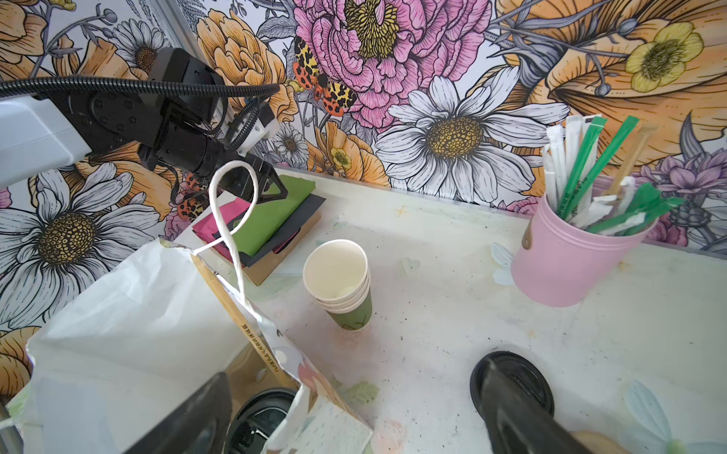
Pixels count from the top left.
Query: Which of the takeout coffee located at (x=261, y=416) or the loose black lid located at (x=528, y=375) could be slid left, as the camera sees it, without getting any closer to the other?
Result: the takeout coffee
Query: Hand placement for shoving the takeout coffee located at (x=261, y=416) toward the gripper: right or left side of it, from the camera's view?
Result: left
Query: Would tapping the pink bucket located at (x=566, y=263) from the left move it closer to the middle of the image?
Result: no
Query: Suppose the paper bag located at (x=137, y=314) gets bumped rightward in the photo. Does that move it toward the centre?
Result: yes
